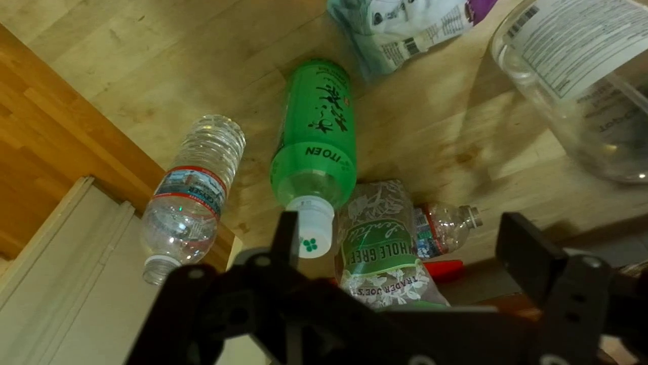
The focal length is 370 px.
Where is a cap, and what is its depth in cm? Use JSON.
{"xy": [316, 228], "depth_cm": 22.3}
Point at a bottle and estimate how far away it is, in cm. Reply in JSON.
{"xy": [319, 121], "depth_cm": 27.6}
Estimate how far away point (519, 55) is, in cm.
30.1
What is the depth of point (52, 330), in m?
1.385
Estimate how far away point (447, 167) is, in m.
0.457
